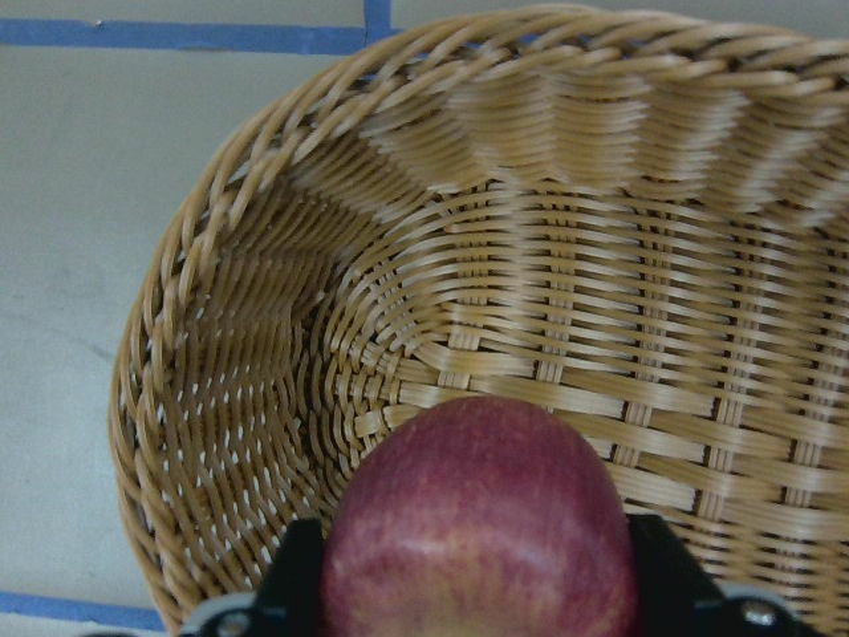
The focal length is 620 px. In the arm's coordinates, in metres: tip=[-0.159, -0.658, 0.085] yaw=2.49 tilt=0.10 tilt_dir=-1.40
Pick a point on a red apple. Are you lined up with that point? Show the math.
Red apple: pixel (482, 523)
Spot straight below the gripper: (472, 540)
Offset right in the picture ≈ 0.003 m
Offset up in the picture ≈ 0.020 m
Picture right, in the arm's axes = (cos(yaw), sin(yaw)) = (cos(2.49), sin(2.49)) = (-0.795, 0.606)
Picture up, in the arm's axes = (-sin(yaw), cos(yaw)) = (-0.606, -0.795)
Move = offset right * picture right + offset up * picture up = 0.003 * (-0.795, 0.606) + 0.020 * (-0.606, -0.795) = (-0.015, -0.014) m
Goal = tip + move = (-0.159, -0.658) + (-0.015, -0.014) = (-0.174, -0.672) m
Distance to move = sqrt((-0.015)^2 + (-0.014)^2) = 0.021 m
Lined up (within 0.02 m)? 0.021 >= 0.02, so no
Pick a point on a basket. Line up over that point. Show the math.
Basket: pixel (576, 211)
Spot straight below the gripper: (472, 540)
Offset right in the picture ≈ 0.038 m
Offset up in the picture ≈ 0.091 m
Picture right, in the arm's axes = (cos(yaw), sin(yaw)) = (cos(2.49), sin(2.49)) = (-0.795, 0.606)
Picture up, in the arm's axes = (-sin(yaw), cos(yaw)) = (-0.606, -0.795)
Move = offset right * picture right + offset up * picture up = 0.038 * (-0.795, 0.606) + 0.091 * (-0.606, -0.795) = (-0.085, -0.049) m
Goal = tip + move = (-0.159, -0.658) + (-0.085, -0.049) = (-0.244, -0.707) m
Distance to move = sqrt((-0.085)^2 + (-0.049)^2) = 0.098 m
Lined up before moving (within 0.02 m)? 0.098 >= 0.02, so no
